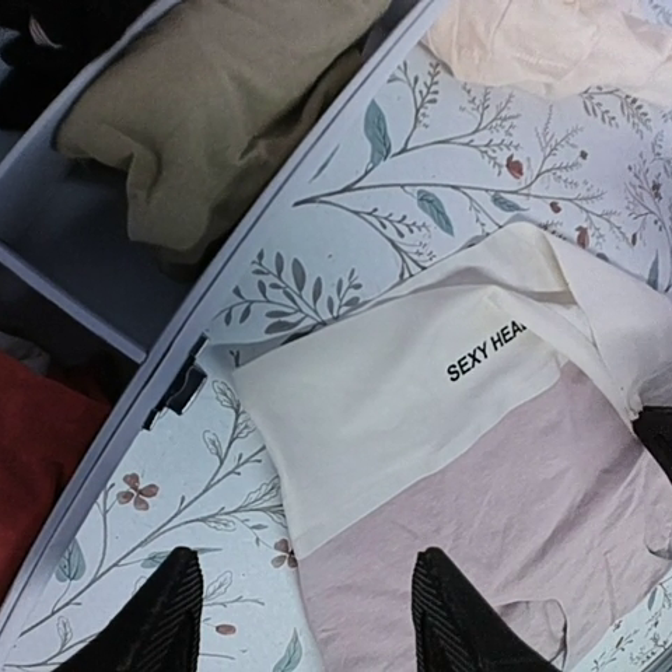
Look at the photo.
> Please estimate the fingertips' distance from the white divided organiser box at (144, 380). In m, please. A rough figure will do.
Approx. 0.06 m.
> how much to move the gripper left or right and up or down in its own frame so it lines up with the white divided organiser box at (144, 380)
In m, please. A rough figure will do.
0.04 m to the left; 0.03 m up.
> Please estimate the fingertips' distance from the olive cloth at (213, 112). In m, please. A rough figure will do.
Approx. 0.11 m.
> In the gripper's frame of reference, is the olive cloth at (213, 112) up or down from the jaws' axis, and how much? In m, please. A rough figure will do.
0.09 m up.
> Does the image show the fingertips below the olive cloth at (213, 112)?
Yes.
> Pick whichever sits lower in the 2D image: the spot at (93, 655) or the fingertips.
The spot at (93, 655).
